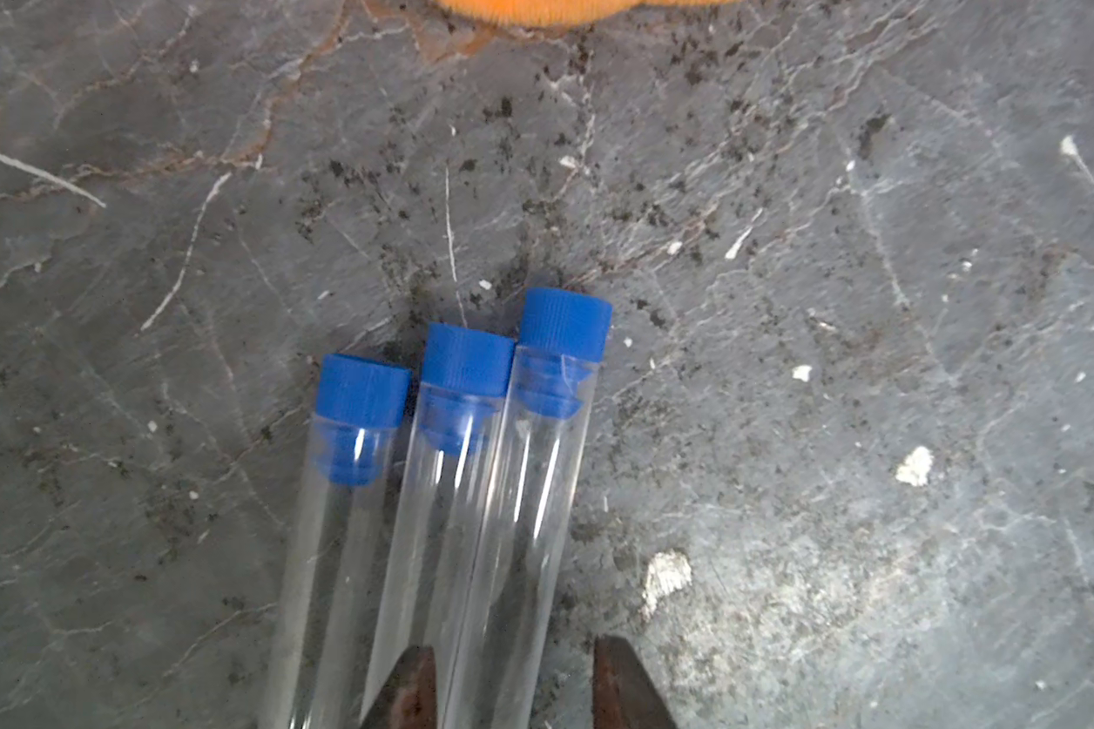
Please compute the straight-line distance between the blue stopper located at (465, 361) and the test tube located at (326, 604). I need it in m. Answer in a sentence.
Taking depth into account, the blue stopper located at (465, 361) and the test tube located at (326, 604) are 0.05 meters apart.
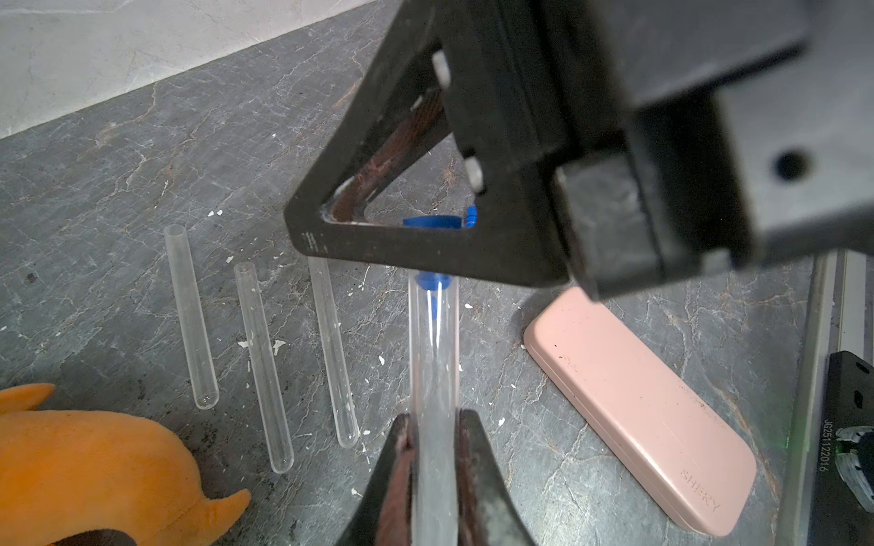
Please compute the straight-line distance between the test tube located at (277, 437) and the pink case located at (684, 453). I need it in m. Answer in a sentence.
Taking depth into account, the test tube located at (277, 437) and the pink case located at (684, 453) are 0.27 meters apart.
